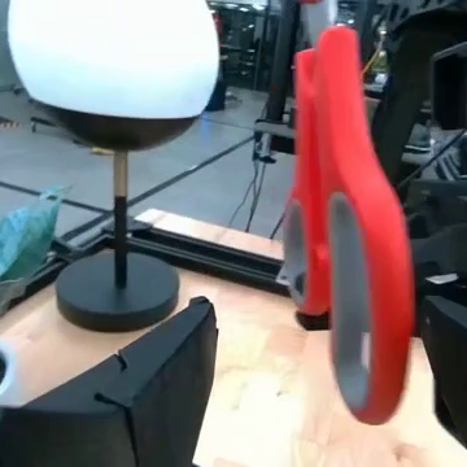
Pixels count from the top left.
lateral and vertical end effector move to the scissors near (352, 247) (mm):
right: 8, up: 18
